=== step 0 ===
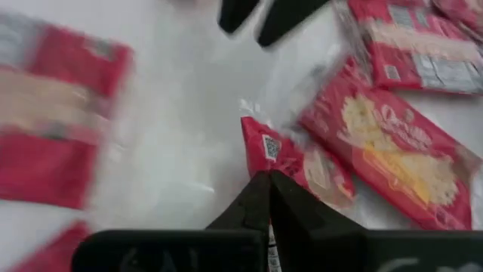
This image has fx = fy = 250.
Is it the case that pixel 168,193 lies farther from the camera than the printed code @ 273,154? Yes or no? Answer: Yes.
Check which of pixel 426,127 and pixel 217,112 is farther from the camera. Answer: Pixel 426,127.
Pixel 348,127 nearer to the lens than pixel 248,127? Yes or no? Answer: No.
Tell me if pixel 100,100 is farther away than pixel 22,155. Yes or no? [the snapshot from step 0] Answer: Yes.
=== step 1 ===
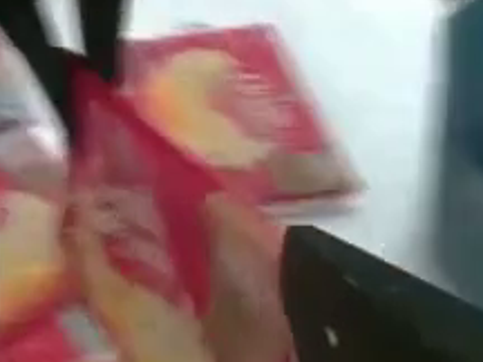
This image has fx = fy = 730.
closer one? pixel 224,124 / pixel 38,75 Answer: Pixel 38,75.
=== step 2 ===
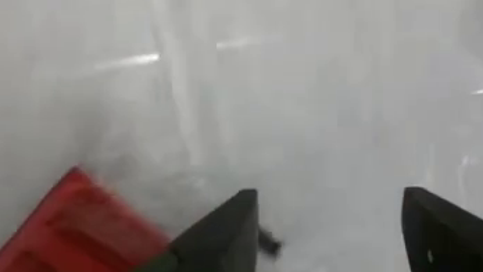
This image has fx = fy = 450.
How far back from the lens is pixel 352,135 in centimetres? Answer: 15.2 cm.
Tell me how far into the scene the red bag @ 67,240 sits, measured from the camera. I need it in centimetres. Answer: 11.7 cm.
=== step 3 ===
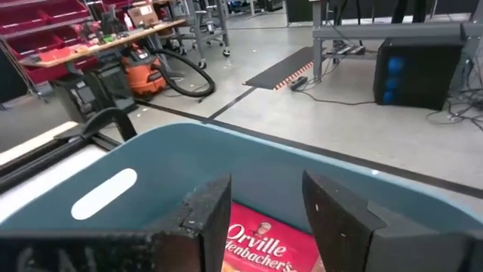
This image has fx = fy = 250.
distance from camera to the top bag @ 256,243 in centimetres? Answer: 20.8 cm.
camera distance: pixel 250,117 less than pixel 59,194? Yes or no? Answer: No.
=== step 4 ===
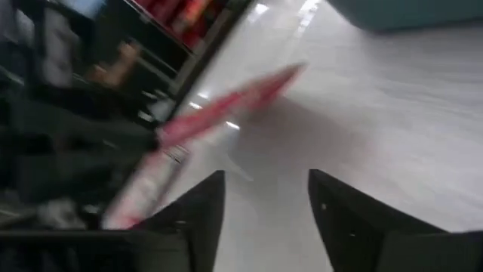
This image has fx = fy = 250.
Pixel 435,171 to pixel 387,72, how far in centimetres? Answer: 7.5 cm.
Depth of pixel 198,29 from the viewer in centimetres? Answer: 281.7 cm.
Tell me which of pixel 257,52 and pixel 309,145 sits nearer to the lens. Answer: Pixel 309,145.
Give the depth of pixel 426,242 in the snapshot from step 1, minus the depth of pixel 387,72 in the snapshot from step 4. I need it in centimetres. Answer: 23.9 cm.
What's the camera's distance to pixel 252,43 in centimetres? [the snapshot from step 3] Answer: 386.0 cm.
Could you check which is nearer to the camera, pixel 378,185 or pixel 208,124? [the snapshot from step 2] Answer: Pixel 208,124.
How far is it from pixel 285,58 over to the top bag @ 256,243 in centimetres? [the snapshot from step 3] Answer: 310.6 cm.
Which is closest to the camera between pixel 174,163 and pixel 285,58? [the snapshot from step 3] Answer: Pixel 174,163.
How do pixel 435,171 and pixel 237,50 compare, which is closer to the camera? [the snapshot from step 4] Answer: Pixel 435,171.
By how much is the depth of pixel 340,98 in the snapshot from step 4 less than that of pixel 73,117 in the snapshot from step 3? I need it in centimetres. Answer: 221.1 cm.
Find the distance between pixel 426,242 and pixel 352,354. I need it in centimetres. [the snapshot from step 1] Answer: 31.3 cm.
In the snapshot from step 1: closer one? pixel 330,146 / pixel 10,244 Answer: Pixel 10,244.
